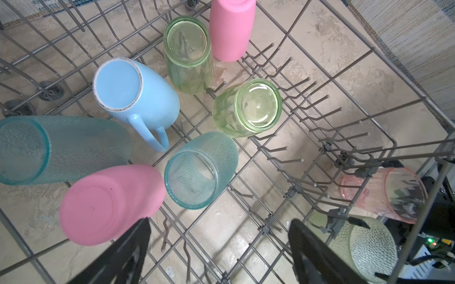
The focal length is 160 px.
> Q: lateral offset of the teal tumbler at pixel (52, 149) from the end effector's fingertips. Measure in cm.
It comes to 14.9 centimeters to the left.
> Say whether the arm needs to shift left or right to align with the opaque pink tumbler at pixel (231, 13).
The answer is right.
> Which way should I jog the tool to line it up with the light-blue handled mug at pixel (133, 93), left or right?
Left, that's it.
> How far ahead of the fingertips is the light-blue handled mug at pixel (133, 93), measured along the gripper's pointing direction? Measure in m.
Approx. 0.118 meters.
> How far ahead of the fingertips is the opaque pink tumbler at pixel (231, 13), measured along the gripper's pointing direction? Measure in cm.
About 21.1 centimeters along the axis.
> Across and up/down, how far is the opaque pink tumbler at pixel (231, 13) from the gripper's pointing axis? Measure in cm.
Go 2.2 centimeters to the right and 13.3 centimeters up.
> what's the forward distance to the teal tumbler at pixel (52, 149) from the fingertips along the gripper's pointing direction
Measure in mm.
Roughly 65 millimeters.
